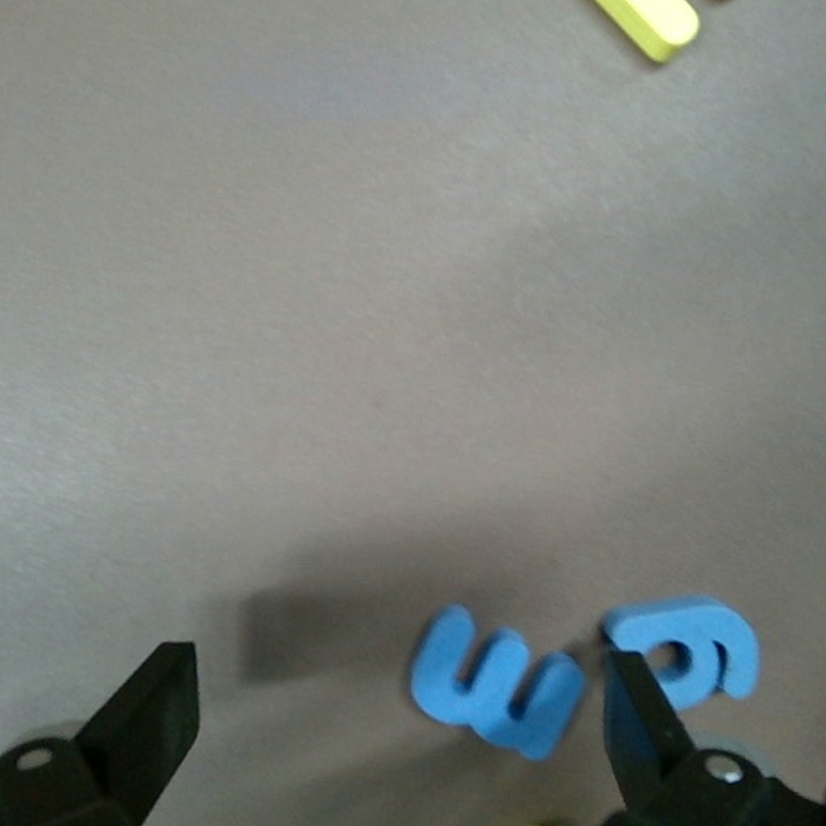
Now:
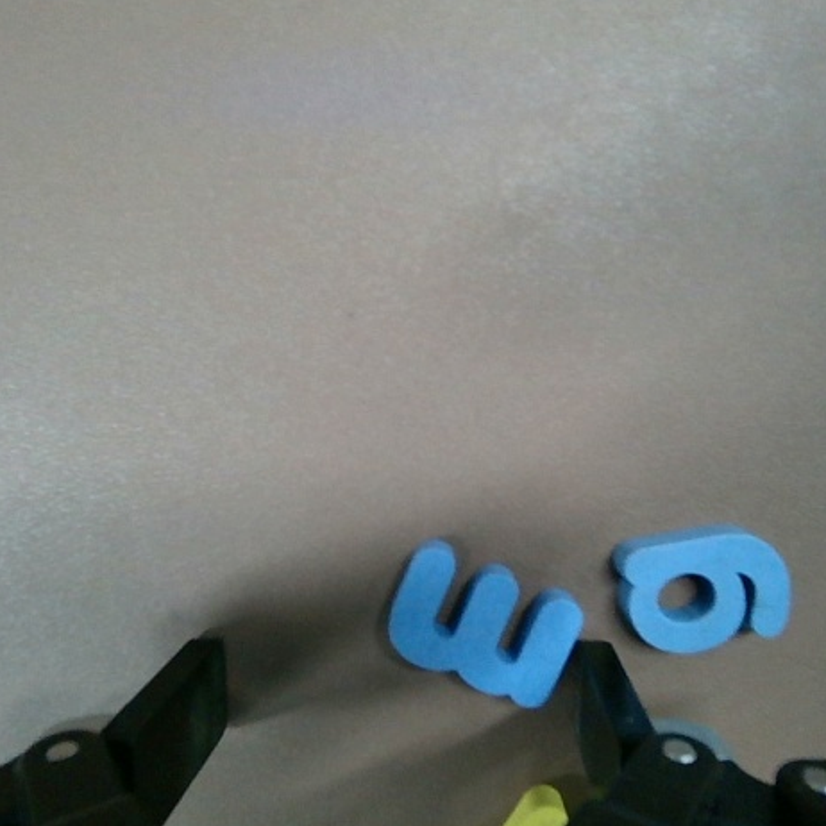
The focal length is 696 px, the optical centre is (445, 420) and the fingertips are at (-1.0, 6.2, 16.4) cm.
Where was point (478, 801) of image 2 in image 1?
out of view
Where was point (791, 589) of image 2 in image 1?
[759, 655]
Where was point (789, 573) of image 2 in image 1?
[757, 640]
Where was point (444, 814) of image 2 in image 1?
out of view
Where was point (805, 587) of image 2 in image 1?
[771, 653]
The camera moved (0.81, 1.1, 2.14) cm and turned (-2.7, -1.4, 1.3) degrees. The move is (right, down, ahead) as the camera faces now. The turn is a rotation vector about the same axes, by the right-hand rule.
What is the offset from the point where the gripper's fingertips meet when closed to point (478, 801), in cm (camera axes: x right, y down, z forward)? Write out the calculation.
Same point in image 1: out of view, so can't triangulate
Depth by eye ≈ 14.9 cm
Right of the camera = (x − centre x) × depth / focal length = (478 − 445) × 14.9 / 696 = 0.7 cm
Down from the camera = (y − centre y) × depth / focal length = (801 − 420) × 14.9 / 696 = 8.2 cm
Offset = (right, down, depth) − fingertips = (0.7, 8.2, 14.9) − (-1.0, 6.2, 16.4) = (1.7, 2.0, -1.5) cm
If I closed now, would that point be between the fingertips? no
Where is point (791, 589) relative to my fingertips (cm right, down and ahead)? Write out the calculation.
Same point in image 1: (759, 655)
Lens distortion: small
With the camera's turn undone = (759, 655) rotated by (2.7, 1.4, -1.3) degrees = (780, 614)
Shift in y = 614 − 589 = 25 px
Pixels from centre = 614 − 420 = 194 px
Depth = (focal length × move down − pixels from centre × move ahead) / shift = (696 × 1.1 − 194 × 2.14) / 25 = (765.6 − 415.16) / 25 = 350.44 / 25 = 14.0 cm
Right of the camera = (x − centre x) × depth / focal length = (791 − 445) × 14.0 / 696 = 7.0 cm
Down from the camera = (y − centre y) × depth / focal length = (589 − 420) × 14.0 / 696 = 3.4 cm
Offset = (right, down, depth) − fingertips = (7.0, 3.4, 14.0) − (-1.0, 6.2, 16.4) = (8.0, -2.8, -2.4) cm
If I closed now, would that point be between the fingertips? no
